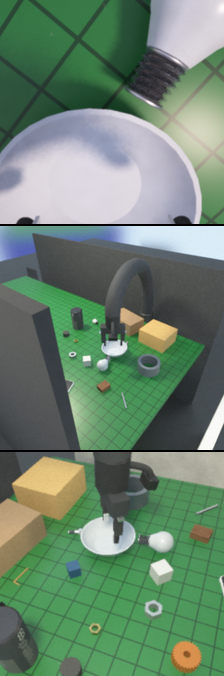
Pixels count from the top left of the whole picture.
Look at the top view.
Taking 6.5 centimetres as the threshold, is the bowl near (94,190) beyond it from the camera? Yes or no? Yes
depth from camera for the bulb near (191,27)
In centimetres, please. 10.3 centimetres
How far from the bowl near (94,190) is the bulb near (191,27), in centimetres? 12.3 centimetres
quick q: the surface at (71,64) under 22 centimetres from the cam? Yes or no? Yes
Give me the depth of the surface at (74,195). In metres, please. 0.163 metres
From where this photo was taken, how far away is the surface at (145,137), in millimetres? 137 millimetres
